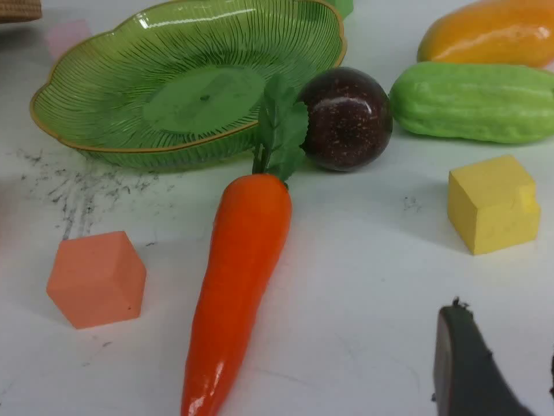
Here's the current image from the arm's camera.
<question>What's the camera's distance to the surface at (163, 148)? (in inches)</question>
<answer>13.3</answer>
<question>depth check: the surface at (89, 283) beyond the surface at (89, 174)? Reply YES or NO.</question>
<answer>NO</answer>
<question>Which of the two, the surface at (466, 56) or the surface at (146, 29), is further from the camera?</question>
<answer>surface at (146, 29)</answer>
<question>Measure the surface at (487, 111) to the surface at (89, 283), straight line. (in inches)</question>
<answer>9.7</answer>
<question>Depth to the surface at (487, 111), please. (in inches)</question>
<answer>12.4</answer>
<question>Depth of the surface at (437, 128) from the viewer? (in inches)</question>
<answer>13.2</answer>
<question>Distance, the surface at (466, 56) to the surface at (163, 148)? (in inches)</question>
<answer>8.5</answer>
